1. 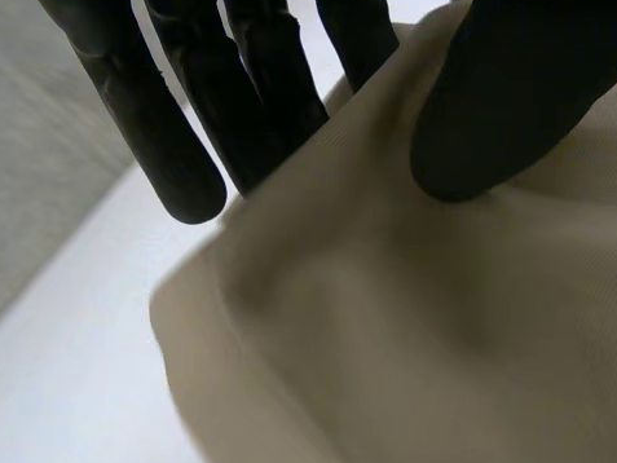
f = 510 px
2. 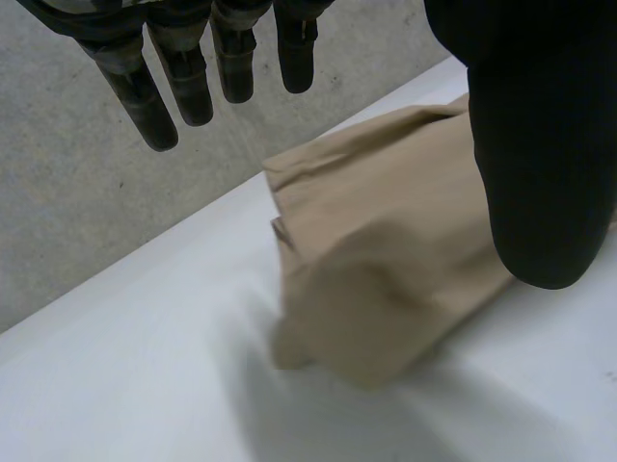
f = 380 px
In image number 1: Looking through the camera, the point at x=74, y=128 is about 56 centimeters away.
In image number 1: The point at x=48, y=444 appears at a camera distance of 38 centimeters.
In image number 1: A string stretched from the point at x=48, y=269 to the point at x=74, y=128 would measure 15 centimeters.
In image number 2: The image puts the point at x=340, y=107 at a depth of 73 centimeters.
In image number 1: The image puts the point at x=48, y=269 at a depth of 55 centimeters.
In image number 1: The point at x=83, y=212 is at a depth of 57 centimeters.
